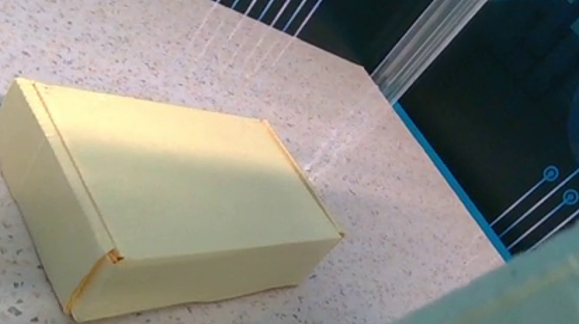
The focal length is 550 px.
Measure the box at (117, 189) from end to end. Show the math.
Real size: about 15.3 cm
Opposite edges: (18, 205), (294, 161)
Apparent size = sqrt((294 - 18)^2 + (205 - 161)^2) = 279 px
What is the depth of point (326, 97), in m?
0.585
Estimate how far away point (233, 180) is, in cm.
29.2
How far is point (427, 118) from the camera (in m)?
0.749
